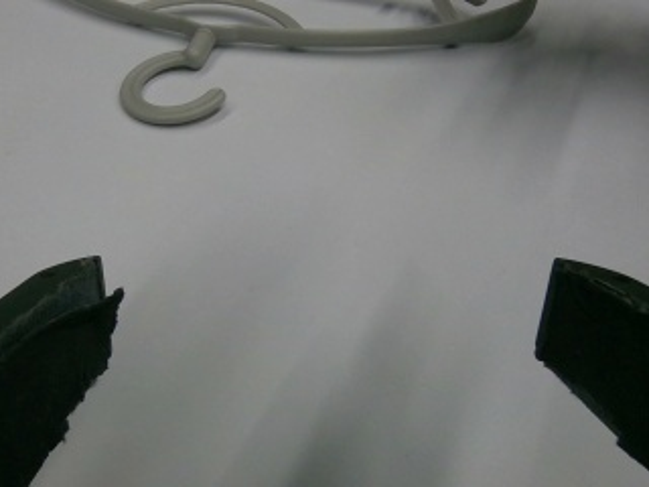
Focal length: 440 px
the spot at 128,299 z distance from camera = 0.171 m
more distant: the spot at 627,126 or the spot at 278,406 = the spot at 627,126
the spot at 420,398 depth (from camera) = 0.160 m
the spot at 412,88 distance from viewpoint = 0.280 m
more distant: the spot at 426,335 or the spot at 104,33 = the spot at 104,33
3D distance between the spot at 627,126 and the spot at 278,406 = 0.260 m
